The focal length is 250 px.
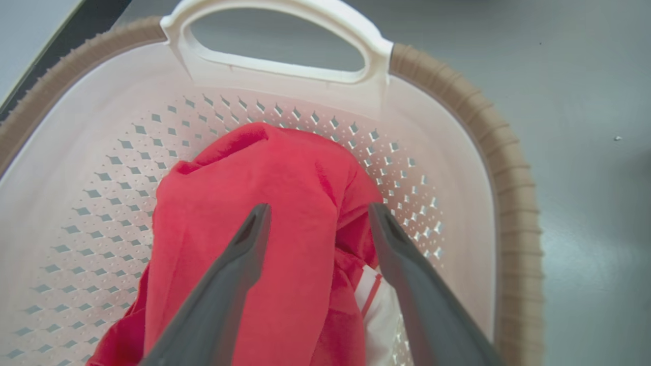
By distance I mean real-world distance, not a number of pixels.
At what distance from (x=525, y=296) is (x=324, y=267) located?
2.65 inches

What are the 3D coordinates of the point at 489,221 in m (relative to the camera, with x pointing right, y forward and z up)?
(0.055, 0.083, -0.015)

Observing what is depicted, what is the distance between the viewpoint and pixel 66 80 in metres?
0.114

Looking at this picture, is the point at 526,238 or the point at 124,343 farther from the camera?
the point at 124,343

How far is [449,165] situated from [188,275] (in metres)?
0.122

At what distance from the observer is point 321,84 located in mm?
120

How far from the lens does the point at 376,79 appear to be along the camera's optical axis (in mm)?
106

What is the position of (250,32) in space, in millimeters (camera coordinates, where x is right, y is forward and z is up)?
(-101, 323, 190)

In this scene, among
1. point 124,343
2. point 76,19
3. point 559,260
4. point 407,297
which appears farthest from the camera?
point 76,19

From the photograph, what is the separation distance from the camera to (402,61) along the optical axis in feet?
0.316

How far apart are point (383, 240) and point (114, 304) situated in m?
0.202

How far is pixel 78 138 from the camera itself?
12.7 cm

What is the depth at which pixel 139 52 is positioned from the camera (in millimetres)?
123

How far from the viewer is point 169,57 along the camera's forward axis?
5.01 inches

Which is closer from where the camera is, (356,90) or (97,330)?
(356,90)

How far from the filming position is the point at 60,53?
28.6cm

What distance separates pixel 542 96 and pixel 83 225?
420 mm

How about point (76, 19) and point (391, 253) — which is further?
point (76, 19)

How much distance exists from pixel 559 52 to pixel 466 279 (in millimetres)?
358

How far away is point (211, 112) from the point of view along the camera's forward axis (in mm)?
160

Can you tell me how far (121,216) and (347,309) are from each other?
0.525 ft

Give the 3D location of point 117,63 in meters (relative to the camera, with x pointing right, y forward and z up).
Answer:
(-0.109, 0.123, 0.059)

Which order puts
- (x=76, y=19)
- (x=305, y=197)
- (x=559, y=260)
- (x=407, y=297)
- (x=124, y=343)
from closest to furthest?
(x=407, y=297), (x=305, y=197), (x=124, y=343), (x=559, y=260), (x=76, y=19)
